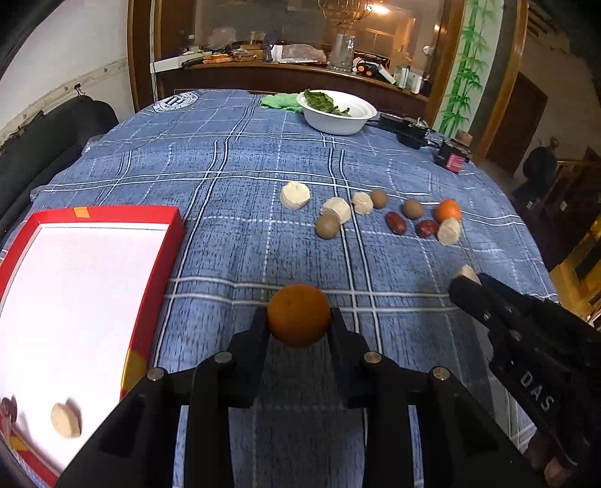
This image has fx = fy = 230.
**Question:** Quick one: depth of the point at [298, 446] in cm? Use a full sentence.
**Answer:** The point at [298, 446] has a depth from the camera of 9.5 cm.

**Question:** Work out how far the point at [353, 425] is from the point at [364, 410]. Use cm. Use a full sentence.
**Answer:** The point at [353, 425] and the point at [364, 410] are 1.1 cm apart.

**Question:** What's the distance from my viewpoint to the point at [373, 134] in cm? Use a full sentence.
**Answer:** Relative to the camera, the point at [373, 134] sits at a depth of 38.3 cm.

**Question:** Let me check the distance from the point at [131, 365] to the point at [442, 171]. Use cm. Use a full sentence.
**Answer:** As the crow flies, the point at [131, 365] to the point at [442, 171] is 45.2 cm.

**Question:** In terms of depth, which comes first from the camera: the point at [316, 98] or the point at [364, 410]? Use a full sentence.
**Answer:** Depth-wise, of the point at [316, 98] and the point at [364, 410], the nearer is the point at [364, 410].

